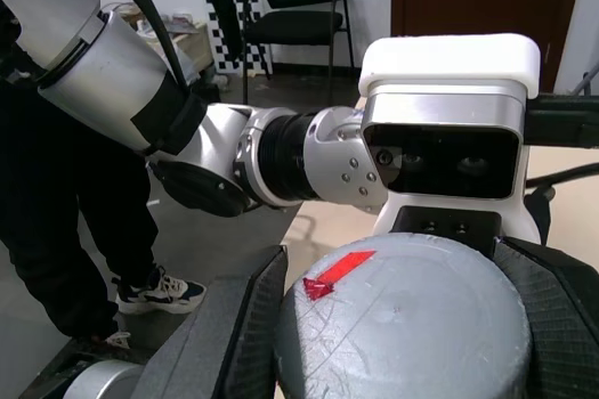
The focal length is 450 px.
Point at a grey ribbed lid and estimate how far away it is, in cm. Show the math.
Location: (399, 330)
Endpoints: (276, 345), (527, 357)
Span in pixels = sqrt((527 - 276)^2 + (357 - 345)^2) = 251 px
Physical span: about 4.2 cm
Distance from the camera = focal length * physical span / span in pixels = 450 * 4.2 / 251 = 7.5 cm
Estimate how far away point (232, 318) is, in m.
0.070
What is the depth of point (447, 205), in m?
0.147
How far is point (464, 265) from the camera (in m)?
0.088
